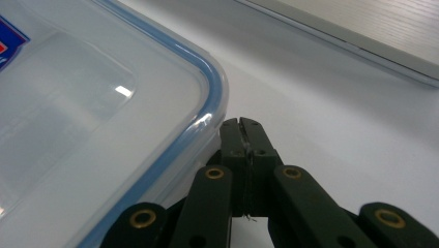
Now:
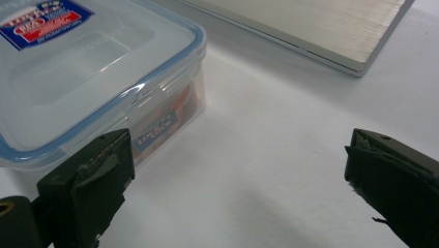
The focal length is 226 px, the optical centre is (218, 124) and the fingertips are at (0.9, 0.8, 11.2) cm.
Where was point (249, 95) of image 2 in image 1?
[281, 125]
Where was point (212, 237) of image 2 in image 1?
out of view
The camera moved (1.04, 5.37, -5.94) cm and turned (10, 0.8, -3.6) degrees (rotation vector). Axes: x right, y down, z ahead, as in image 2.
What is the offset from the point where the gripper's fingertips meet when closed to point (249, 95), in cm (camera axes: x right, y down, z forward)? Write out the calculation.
In image 1: (281, 125)
Lens distortion: small
With the camera's turn undone = (281, 125) rotated by (-10, -0.8, 3.6) degrees = (277, 169)
Shift in y = 169 - 95 = 74 px
Pixels from centre = 169 - 124 = 45 px
Depth = (focal length · move down - pixels from centre · move ahead) / shift = (226 · 5.37 - 45 · (-5.94)) / 74 = (1213.62 - (-267.3)) / 74 = 1480.92 / 74 = 20.0 cm
Right of the camera = (x - centre x) · depth / focal length = (249 - 218) · 20.0 / 226 = 2.7 cm
Down from the camera = (y - centre y) · depth / focal length = (95 - 124) · 20.0 / 226 = -2.6 cm
Offset = (right, down, depth) - fingertips = (2.7, -2.6, 20.0) - (0.9, 0.8, 11.2) = (1.8, -3.4, 8.8) cm
Between the fingers? no
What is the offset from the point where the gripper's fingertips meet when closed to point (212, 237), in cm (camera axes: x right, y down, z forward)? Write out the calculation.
In image 1: out of view, so can't triangulate
Estimated depth ≈ 13.6 cm
Right of the camera = (x - centre x) · depth / focal length = (212 - 218) · 13.6 / 226 = -0.4 cm
Down from the camera = (y - centre y) · depth / focal length = (237 - 124) · 13.6 / 226 = 6.8 cm
Offset = (right, down, depth) - fingertips = (-0.4, 6.8, 13.6) - (0.9, 0.8, 11.2) = (-1.3, 6.0, 2.4) cm
Between the fingers? no
